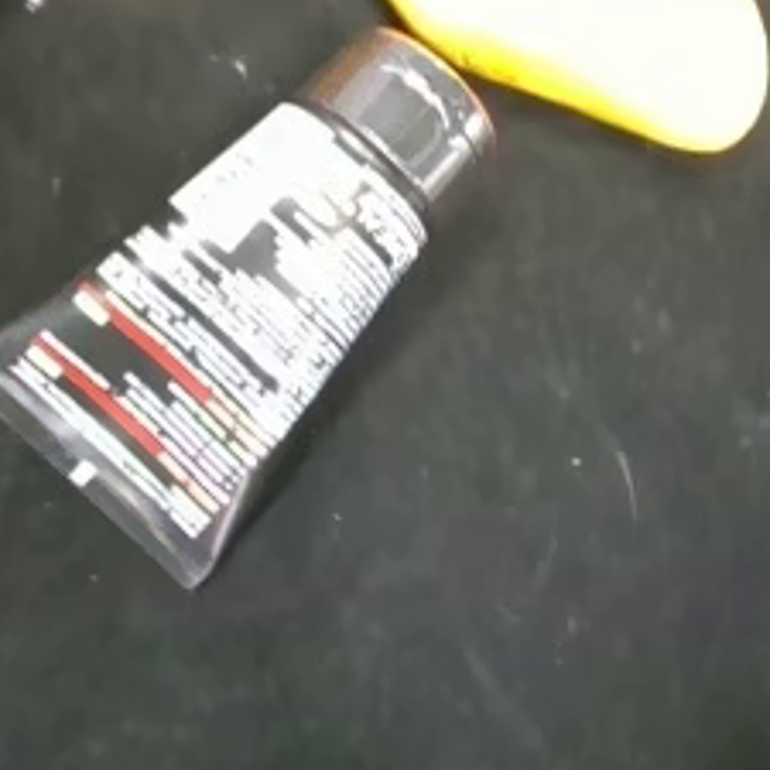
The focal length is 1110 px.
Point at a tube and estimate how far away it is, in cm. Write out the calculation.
Position in the image: (155, 374)
Edges: (73, 484), (451, 69)
Size in pixels = √((451 − 73)² + (484 − 69)²) = 561 px
True size ≈ 13.2 cm
Depth = focal length × true size ÷ size in pixels = 1110 × 13.2 ÷ 561 = 26.1 cm
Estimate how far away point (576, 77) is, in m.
0.29
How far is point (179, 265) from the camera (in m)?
0.25
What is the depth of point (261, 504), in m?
0.27
